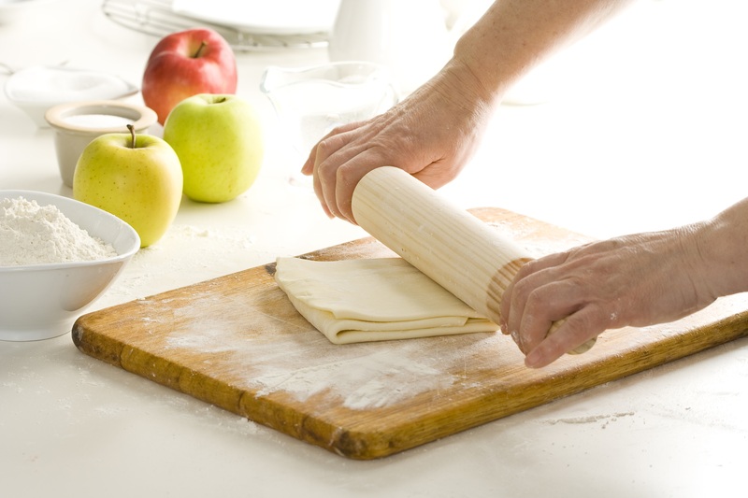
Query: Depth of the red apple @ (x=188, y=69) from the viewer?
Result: 54.2 inches.
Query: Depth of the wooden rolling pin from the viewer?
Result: 39.9 inches.
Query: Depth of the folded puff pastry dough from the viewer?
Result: 38.8 inches.
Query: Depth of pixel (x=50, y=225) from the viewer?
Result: 38.5 inches.
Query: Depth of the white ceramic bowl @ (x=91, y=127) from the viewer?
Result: 47.8 inches.
